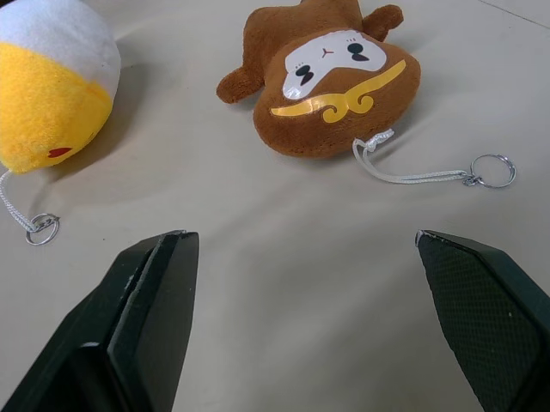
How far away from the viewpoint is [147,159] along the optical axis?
0.182 metres

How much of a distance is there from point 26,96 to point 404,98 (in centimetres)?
16.7

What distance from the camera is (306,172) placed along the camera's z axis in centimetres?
15.9

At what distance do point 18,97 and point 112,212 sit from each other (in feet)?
0.214

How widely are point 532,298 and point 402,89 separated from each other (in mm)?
103

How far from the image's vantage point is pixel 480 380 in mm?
72

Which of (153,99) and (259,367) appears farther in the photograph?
(153,99)

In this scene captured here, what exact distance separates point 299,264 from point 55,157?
12.9 cm

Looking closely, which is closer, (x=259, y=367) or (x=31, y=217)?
(x=259, y=367)

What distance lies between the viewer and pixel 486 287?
0.229 feet

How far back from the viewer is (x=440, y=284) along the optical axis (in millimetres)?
89

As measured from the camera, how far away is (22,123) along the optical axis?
15.1cm

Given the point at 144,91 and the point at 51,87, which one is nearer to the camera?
the point at 51,87

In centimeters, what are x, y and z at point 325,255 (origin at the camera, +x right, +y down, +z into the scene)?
(2.1, 1.9, 13.5)

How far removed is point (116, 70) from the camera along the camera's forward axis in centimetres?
17.7

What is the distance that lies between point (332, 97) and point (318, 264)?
0.068m

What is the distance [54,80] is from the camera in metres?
0.151

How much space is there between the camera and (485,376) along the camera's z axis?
0.070 m

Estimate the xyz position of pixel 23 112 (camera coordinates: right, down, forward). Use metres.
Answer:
(-0.112, -0.043, 0.150)

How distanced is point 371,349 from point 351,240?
4.4 cm

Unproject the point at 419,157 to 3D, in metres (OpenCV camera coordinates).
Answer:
(0.067, -0.022, 0.152)
